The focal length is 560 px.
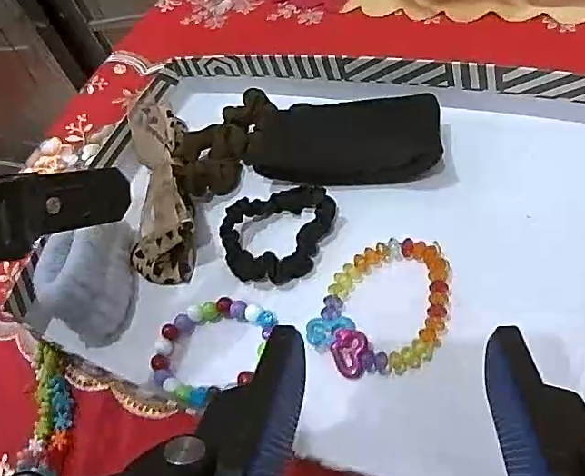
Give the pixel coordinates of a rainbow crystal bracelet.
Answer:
[435, 283]

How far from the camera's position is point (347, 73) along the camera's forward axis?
34.8 centimetres

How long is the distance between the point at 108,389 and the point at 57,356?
44mm

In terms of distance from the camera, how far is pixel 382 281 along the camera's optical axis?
0.922 ft

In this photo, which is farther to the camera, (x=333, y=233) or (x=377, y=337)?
(x=333, y=233)

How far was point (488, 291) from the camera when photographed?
25.7 centimetres

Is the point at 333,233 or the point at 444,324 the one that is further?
the point at 333,233

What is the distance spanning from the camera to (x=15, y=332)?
360 mm

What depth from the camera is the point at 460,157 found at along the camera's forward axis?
30.8 cm

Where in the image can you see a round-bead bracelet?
(166, 356)

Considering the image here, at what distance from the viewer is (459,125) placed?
12.64 inches

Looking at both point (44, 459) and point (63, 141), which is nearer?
point (44, 459)

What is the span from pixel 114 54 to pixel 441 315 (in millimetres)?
410

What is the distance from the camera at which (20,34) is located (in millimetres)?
1188

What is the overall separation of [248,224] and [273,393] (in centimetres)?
23.4

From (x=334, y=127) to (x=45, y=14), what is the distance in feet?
3.79

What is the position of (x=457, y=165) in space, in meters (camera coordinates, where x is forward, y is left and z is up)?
(0.305, -0.093, 0.041)

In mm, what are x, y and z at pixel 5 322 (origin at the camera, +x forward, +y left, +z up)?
(369, 211, -63)

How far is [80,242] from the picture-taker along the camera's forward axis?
1.015 feet
